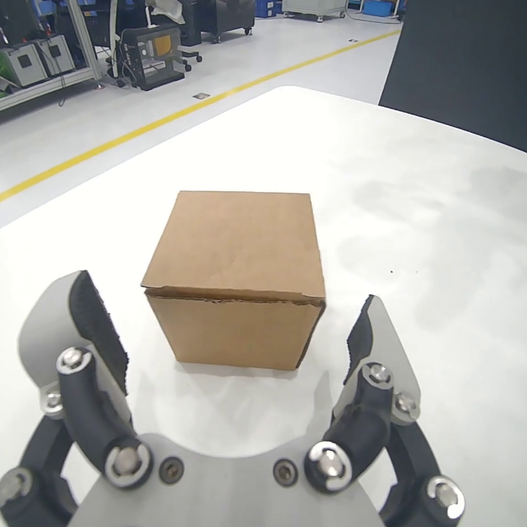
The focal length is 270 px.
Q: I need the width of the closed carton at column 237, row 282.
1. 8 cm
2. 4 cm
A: 1
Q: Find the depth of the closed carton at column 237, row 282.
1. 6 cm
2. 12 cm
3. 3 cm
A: 2
